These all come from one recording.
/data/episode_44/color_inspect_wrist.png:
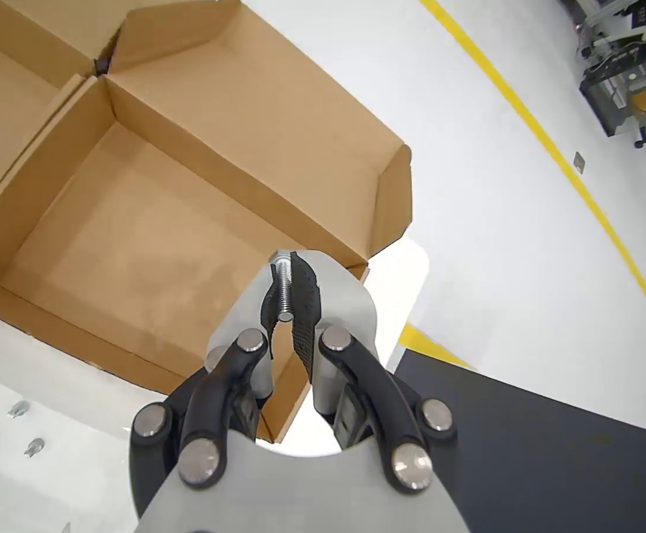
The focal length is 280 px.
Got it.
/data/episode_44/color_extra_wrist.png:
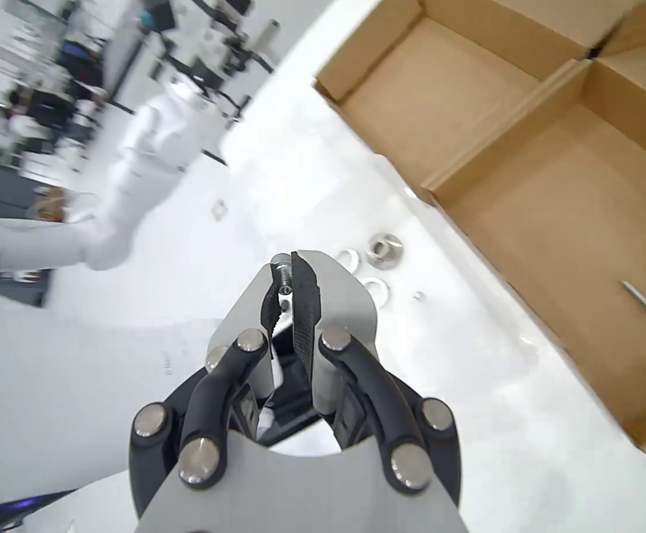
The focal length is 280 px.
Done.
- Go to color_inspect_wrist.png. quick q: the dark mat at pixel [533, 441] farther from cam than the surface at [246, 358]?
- Yes.
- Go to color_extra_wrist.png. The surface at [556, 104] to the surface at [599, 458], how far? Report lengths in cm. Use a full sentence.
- In the real scene, the surface at [556, 104] and the surface at [599, 458] are separated by 38.5 cm, point to point.
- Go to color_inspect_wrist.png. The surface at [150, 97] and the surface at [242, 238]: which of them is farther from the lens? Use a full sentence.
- When the surface at [150, 97] and the surface at [242, 238] are compared by camera distance, the farther is the surface at [242, 238].
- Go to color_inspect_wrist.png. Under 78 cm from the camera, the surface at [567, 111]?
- No.
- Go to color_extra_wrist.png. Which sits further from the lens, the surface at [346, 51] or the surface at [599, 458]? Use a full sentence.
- Out of the surface at [599, 458] and the surface at [346, 51], the one further from the camera is the surface at [346, 51].
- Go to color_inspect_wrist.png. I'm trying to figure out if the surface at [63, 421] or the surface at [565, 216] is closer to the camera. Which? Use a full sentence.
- Of the surface at [63, 421] and the surface at [565, 216], nearest the camera position is the surface at [63, 421].
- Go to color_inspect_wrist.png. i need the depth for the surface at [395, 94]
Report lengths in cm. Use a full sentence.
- The camera depth at the surface at [395, 94] is 135.0 cm.
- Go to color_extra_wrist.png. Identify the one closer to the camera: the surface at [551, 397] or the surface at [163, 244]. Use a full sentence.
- Comparing how far the surface at [551, 397] and the surface at [163, 244] are from the camera, the nearer is the surface at [551, 397].
